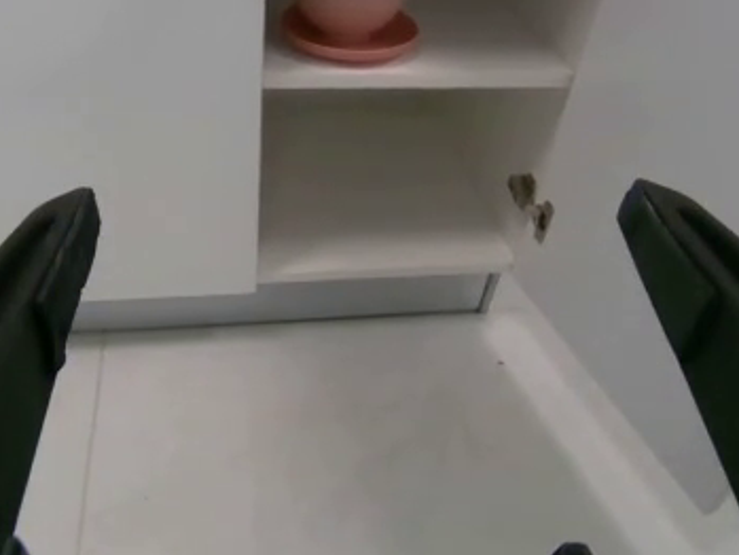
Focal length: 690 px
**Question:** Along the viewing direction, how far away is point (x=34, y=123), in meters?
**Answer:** Close to 0.718 m.

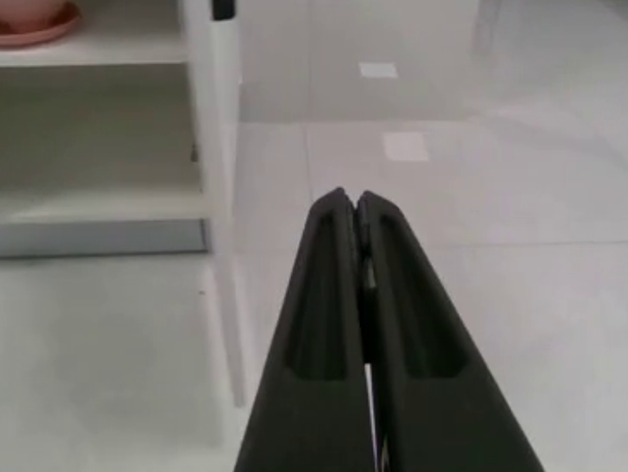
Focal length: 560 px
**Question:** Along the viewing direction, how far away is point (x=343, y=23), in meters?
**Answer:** Close to 1.377 m.

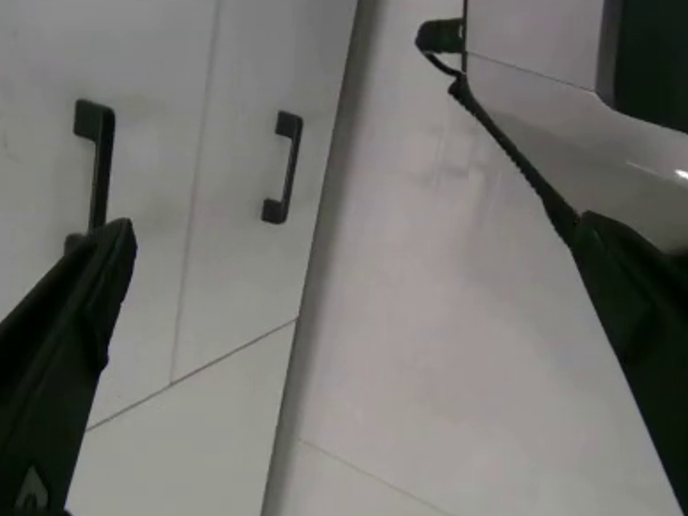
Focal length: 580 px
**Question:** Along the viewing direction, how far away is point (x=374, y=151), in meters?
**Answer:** Close to 0.716 m.

